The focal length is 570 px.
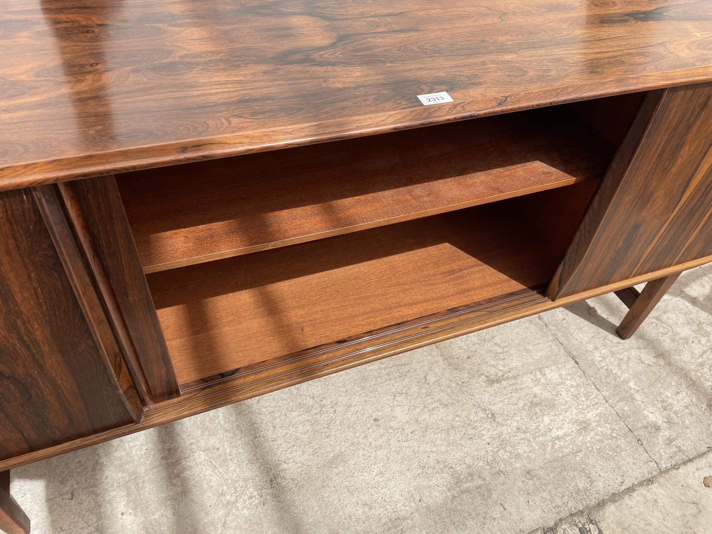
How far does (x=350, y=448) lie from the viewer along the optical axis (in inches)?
47.2

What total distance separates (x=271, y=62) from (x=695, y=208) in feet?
2.75

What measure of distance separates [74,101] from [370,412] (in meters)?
0.86

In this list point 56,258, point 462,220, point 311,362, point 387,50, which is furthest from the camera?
point 462,220

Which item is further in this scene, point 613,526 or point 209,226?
point 613,526

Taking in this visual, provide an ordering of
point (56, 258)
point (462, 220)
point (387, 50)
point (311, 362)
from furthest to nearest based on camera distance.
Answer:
point (462, 220) → point (311, 362) → point (387, 50) → point (56, 258)

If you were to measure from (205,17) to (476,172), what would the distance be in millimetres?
499

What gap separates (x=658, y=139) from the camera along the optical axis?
0.90 meters

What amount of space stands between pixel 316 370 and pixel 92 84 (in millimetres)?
583

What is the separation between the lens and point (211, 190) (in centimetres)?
91

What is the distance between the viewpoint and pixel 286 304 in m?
1.11

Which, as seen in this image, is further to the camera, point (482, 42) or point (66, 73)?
point (482, 42)

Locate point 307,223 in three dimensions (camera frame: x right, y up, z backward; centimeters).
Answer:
(-7, 7, -87)

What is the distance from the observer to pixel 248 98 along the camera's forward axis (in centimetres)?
72

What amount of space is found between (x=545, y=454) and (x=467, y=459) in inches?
6.7

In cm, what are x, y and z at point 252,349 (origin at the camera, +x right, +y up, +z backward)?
(-19, -15, -104)

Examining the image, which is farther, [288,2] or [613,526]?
[613,526]

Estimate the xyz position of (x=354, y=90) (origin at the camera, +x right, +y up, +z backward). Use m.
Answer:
(0.00, 0.23, -0.75)

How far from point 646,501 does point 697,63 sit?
85 centimetres

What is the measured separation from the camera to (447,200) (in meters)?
0.92

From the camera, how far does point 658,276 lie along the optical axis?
1.22 m

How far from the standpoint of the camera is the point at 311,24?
2.87 feet

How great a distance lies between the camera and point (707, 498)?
1167mm
